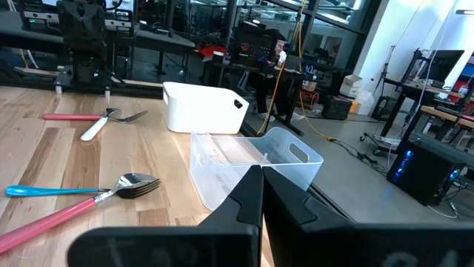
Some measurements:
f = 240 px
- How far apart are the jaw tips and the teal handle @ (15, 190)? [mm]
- 336 millimeters from the fingertips.
